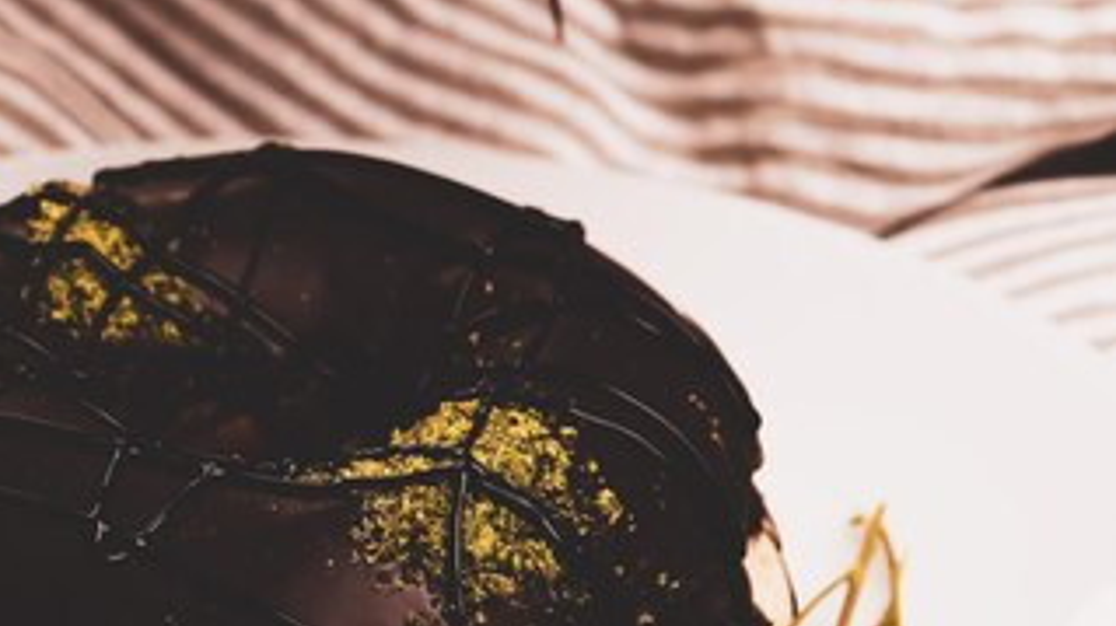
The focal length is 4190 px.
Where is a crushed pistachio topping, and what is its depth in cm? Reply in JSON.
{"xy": [484, 508], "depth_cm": 46.5}
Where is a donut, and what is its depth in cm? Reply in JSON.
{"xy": [267, 543], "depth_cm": 45.5}
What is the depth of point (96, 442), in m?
0.47
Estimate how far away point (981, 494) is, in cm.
53.8
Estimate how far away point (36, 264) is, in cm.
50.6
